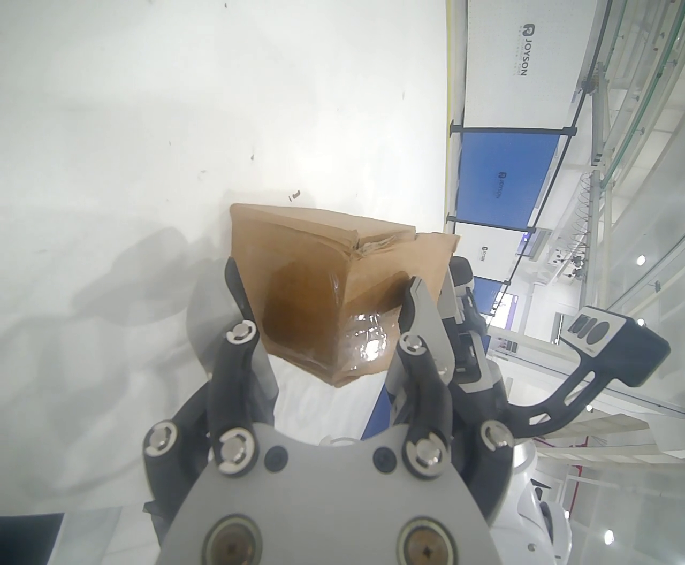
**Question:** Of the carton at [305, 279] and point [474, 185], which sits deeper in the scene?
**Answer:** Point [474, 185] lies farther out.

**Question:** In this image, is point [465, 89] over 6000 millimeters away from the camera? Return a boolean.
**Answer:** False

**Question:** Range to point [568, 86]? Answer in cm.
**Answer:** Roughly 198.8 centimeters.

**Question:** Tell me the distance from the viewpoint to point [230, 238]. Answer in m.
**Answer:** 0.145 meters, roughly.

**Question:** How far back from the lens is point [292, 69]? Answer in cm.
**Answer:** That's 14.9 centimeters.

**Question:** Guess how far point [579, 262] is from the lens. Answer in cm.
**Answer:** Close to 514.0 centimeters.

